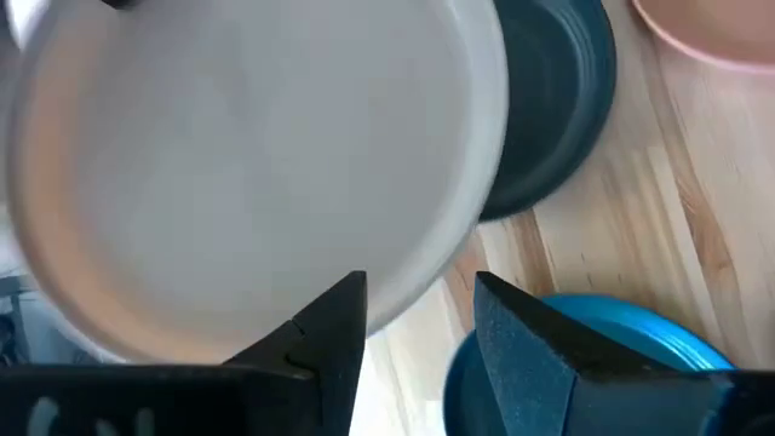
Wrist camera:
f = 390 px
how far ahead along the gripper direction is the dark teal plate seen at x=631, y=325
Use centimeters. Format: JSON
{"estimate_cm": 11.2}
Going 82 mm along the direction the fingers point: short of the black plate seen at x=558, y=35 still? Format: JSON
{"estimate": true}
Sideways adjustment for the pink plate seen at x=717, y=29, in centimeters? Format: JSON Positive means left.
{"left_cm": -18.5}
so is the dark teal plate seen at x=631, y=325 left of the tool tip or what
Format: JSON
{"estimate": false}
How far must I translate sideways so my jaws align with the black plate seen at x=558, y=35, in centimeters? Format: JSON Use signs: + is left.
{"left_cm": -10.6}
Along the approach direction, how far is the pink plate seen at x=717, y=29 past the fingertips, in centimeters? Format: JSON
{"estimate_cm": 16.1}
